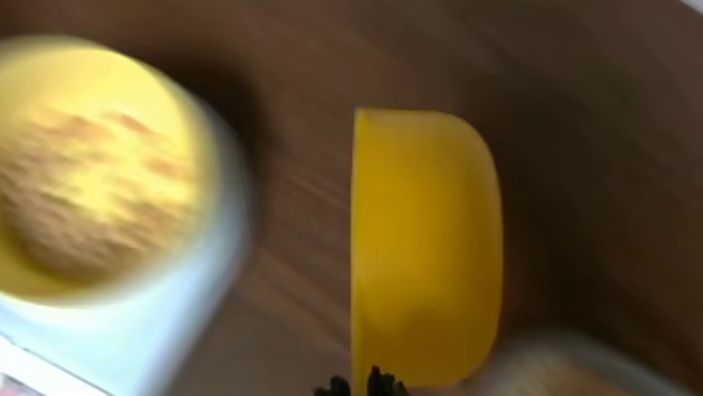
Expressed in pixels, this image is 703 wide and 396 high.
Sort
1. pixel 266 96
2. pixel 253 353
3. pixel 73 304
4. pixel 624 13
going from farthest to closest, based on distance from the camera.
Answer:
pixel 624 13
pixel 266 96
pixel 253 353
pixel 73 304

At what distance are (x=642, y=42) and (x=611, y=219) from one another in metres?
0.139

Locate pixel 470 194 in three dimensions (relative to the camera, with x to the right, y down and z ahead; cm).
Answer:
(2.2, -0.1, 11.1)

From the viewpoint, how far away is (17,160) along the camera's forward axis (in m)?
0.286

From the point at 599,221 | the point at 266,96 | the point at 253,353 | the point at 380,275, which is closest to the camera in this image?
the point at 380,275

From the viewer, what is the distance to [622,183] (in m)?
0.412

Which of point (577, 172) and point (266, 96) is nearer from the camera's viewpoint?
point (266, 96)

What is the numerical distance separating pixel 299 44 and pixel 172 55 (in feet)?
0.261

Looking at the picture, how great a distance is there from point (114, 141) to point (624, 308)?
335 mm

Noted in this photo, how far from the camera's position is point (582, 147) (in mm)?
411

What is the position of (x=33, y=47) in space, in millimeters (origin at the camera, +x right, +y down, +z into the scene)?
(-143, -67, 264)

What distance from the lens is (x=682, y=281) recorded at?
16.00 inches

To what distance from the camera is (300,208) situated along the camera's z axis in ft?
1.185

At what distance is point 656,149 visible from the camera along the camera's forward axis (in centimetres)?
42.4

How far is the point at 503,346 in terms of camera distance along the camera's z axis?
0.370m

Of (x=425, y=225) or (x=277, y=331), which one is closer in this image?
(x=425, y=225)

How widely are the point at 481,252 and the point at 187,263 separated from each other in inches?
8.86

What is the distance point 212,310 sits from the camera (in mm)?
338

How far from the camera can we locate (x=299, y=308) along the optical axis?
0.349 metres

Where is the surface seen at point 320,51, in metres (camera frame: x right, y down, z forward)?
(-0.020, -0.095, 0.385)

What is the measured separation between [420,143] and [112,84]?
0.705 feet

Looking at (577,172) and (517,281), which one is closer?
(517,281)

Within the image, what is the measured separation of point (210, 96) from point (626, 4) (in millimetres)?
313
